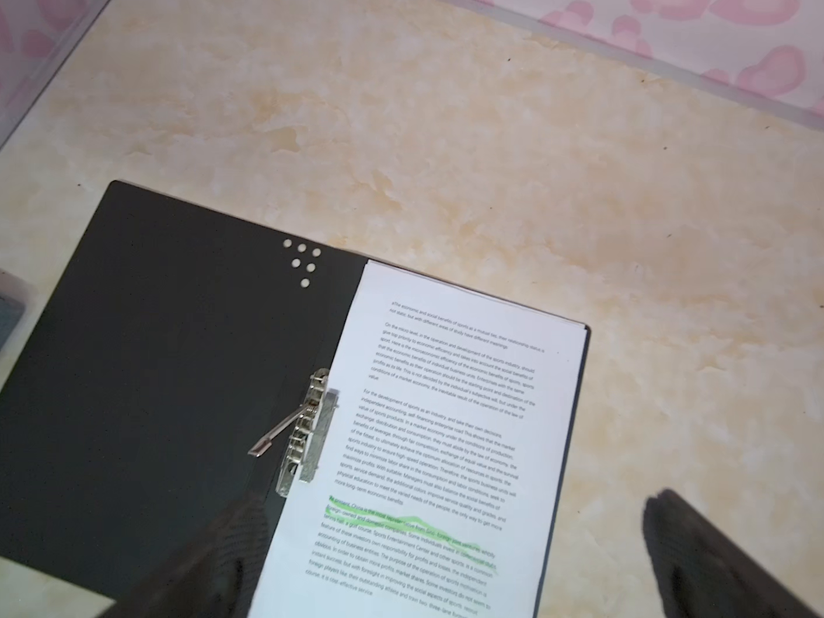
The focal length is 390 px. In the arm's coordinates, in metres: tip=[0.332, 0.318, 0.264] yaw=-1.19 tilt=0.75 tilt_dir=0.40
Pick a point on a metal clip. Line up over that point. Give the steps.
Metal clip: pixel (303, 424)
Spot straight below the gripper: (455, 439)
Error right in the image ~ -0.131 m
Error up in the image ~ 0.012 m
Image right, in the arm's axes = (cos(yaw), sin(yaw)) = (cos(-1.19), sin(-1.19)) = (0.372, -0.928)
Image up, in the arm's axes = (-sin(yaw), cos(yaw)) = (0.928, 0.372)
Move = error right * image right + error up * image up = -0.131 * (0.372, -0.928) + 0.012 * (0.928, 0.372) = (-0.038, 0.126) m
New position = tip + move = (0.332, 0.318) + (-0.038, 0.126) = (0.294, 0.444) m
Length of the move = sqrt((-0.038)**2 + 0.126**2) = 0.132 m
Lined up to begin with (within 0.02 m)? 0.132 >= 0.02, so no
